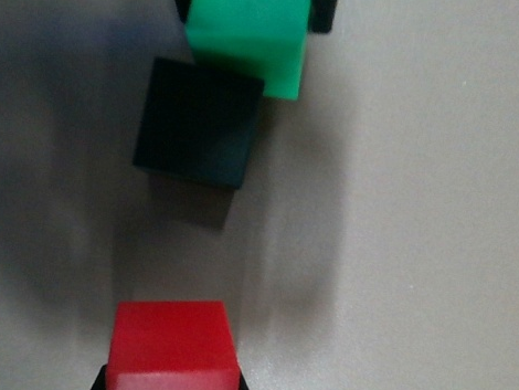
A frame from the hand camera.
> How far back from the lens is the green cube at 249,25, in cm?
Looks like 12.8 centimetres.
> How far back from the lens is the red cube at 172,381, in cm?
Looks like 12.0 centimetres.
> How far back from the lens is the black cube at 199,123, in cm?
Looks like 14.3 centimetres.
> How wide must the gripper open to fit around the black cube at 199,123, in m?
I'd say 0.038 metres.
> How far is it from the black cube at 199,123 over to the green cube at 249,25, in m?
I'd say 0.033 metres.
